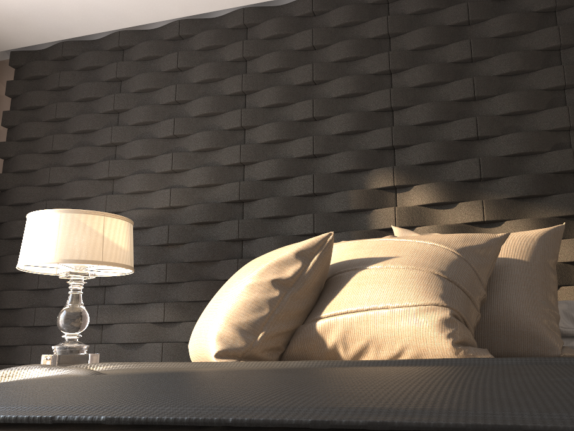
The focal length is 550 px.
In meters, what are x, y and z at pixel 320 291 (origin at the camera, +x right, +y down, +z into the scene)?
(0.10, 0.22, 1.61)

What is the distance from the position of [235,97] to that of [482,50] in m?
1.30

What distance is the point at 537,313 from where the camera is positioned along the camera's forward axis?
5.25 ft

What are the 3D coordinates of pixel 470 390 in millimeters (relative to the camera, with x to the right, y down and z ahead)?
(227, 217, 669)

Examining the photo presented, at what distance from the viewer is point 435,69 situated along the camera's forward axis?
2618 mm

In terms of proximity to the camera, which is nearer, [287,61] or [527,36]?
[527,36]

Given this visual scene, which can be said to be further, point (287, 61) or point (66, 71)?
point (66, 71)

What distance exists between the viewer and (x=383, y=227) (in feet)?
8.42

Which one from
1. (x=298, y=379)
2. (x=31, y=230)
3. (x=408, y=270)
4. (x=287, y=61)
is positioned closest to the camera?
(x=298, y=379)

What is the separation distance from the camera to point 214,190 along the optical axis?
2968mm

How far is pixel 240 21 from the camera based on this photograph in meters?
3.10

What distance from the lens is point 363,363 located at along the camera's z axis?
1141 millimetres

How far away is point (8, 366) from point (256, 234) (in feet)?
5.13

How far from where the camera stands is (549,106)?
2.41 meters

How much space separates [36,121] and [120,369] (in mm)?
2615

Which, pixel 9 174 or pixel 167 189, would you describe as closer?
pixel 167 189

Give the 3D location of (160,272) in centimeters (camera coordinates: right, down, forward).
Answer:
(-65, 29, 295)

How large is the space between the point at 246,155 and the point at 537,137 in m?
1.42

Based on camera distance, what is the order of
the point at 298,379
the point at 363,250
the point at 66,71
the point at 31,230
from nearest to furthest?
the point at 298,379 → the point at 363,250 → the point at 31,230 → the point at 66,71

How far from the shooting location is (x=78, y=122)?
3.35 meters

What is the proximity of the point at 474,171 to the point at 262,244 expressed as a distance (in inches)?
42.5

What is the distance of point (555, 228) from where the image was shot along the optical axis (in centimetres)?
186

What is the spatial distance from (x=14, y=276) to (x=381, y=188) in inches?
84.9
